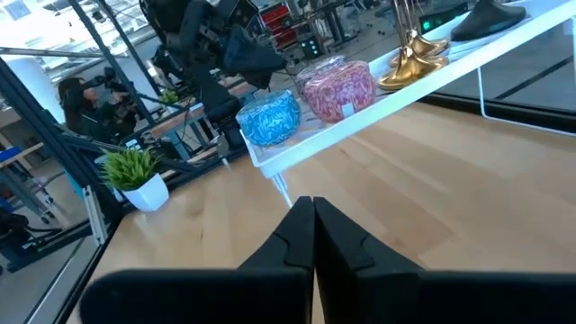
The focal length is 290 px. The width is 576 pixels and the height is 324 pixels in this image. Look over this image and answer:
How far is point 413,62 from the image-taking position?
0.913 feet

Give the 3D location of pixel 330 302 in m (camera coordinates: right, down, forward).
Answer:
(0.012, 0.038, 0.078)

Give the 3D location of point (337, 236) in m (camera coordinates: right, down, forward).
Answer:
(0.013, 0.019, 0.074)

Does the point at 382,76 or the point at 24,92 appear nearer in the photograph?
the point at 382,76

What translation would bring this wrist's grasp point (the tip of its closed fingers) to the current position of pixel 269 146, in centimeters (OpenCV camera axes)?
(-2.7, -3.3, 17.0)

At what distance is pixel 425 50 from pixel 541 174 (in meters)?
0.179

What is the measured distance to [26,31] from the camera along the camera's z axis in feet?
11.524

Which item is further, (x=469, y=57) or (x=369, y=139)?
(x=369, y=139)

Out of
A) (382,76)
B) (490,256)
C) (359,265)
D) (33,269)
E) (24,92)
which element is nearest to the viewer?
(359,265)

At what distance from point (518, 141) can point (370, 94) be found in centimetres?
25.0

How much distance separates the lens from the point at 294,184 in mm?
510

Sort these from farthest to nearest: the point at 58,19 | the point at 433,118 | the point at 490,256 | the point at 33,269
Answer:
1. the point at 58,19
2. the point at 33,269
3. the point at 433,118
4. the point at 490,256

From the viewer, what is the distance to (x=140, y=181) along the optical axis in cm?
64.8

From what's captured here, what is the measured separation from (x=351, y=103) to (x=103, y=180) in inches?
24.93

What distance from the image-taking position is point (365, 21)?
379.8cm

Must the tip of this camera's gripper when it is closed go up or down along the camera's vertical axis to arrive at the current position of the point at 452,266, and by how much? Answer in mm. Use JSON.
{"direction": "down", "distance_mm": 76}

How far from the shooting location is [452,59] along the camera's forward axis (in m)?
0.288

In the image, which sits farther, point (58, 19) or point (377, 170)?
point (58, 19)

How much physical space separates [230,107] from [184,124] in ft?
4.711

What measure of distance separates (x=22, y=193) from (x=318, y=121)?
4.677m

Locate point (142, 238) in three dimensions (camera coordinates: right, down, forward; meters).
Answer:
(-0.286, 0.153, 0.574)

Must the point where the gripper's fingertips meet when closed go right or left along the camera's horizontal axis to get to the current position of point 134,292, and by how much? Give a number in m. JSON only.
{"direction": "left", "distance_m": 0.029}

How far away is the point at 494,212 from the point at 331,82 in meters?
0.212

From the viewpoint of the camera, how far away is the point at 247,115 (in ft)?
0.883

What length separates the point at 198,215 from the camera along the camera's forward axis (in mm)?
560

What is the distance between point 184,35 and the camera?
0.355 m

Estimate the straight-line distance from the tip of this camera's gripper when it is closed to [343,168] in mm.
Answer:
384
